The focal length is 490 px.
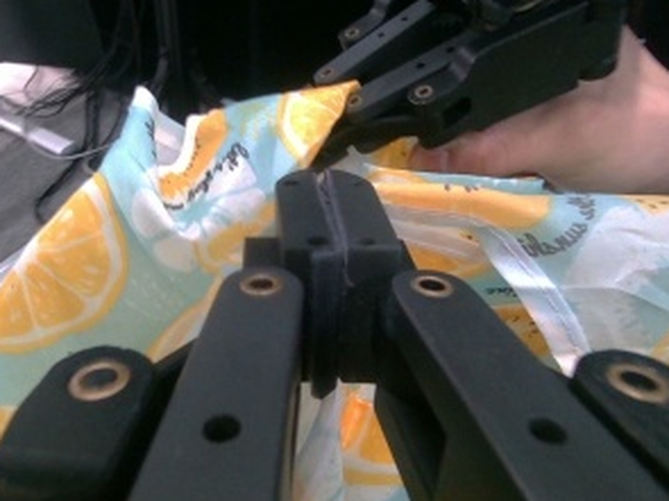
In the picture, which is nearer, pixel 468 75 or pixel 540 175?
pixel 468 75

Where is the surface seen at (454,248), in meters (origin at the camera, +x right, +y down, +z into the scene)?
(0.033, -0.001, 0.140)

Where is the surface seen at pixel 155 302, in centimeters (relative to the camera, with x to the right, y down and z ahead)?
(-5.0, 1.5, 13.4)

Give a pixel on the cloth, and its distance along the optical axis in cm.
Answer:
(89, 270), 11.8 cm

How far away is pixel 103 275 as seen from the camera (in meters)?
0.121

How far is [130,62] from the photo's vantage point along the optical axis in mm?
1727

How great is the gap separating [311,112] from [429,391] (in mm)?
110

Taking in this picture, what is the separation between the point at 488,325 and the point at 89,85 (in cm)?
209.5

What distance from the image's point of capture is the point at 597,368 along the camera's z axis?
0.068 m

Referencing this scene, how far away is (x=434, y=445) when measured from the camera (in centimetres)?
7.7

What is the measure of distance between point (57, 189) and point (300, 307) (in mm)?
1623

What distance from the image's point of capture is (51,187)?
1445 mm

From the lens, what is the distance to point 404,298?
80 millimetres

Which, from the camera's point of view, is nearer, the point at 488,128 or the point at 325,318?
the point at 325,318

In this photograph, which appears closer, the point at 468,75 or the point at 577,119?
the point at 468,75

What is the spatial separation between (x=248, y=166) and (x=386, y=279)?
0.072 m

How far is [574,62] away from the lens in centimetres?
16.2

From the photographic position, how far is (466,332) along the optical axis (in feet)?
0.238
